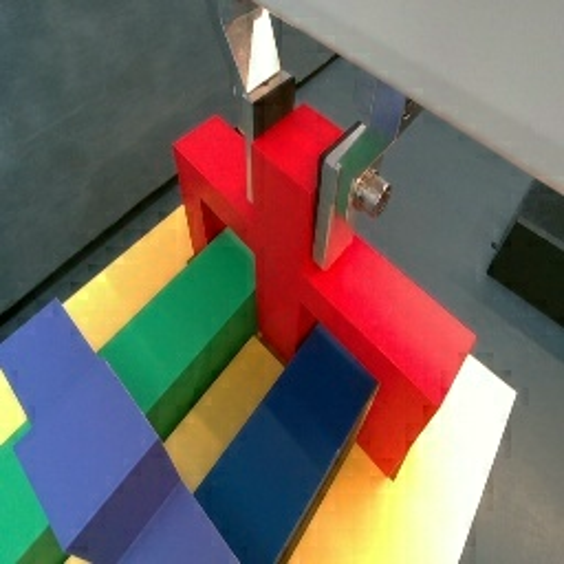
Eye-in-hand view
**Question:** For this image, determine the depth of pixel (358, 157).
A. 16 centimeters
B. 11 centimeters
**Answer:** B. 11 centimeters

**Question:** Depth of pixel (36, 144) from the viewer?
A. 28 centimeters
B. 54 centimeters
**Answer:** A. 28 centimeters

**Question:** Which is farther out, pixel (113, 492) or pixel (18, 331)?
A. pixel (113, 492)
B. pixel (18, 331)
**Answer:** B. pixel (18, 331)

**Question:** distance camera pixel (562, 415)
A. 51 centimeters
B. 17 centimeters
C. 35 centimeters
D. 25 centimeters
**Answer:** D. 25 centimeters

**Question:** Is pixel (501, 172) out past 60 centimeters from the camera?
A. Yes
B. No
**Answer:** B. No

